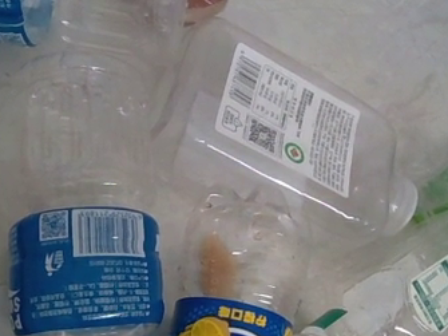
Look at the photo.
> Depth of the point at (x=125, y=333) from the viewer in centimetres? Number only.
20.3
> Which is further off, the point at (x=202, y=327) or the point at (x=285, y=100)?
point at (x=285, y=100)
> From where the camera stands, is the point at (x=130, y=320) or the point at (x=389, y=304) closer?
point at (x=130, y=320)
